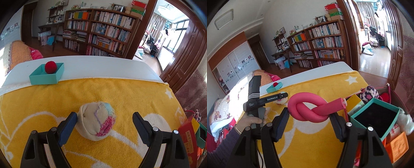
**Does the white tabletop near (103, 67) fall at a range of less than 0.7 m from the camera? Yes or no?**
yes

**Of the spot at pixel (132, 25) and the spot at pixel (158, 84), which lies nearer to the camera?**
the spot at pixel (158, 84)

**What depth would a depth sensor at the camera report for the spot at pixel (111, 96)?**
0.195 m

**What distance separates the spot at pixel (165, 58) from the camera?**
2.548 m

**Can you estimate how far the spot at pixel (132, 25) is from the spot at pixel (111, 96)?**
1.315 m

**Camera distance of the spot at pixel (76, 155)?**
0.092 m

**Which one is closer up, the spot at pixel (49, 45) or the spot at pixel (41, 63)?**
the spot at pixel (41, 63)

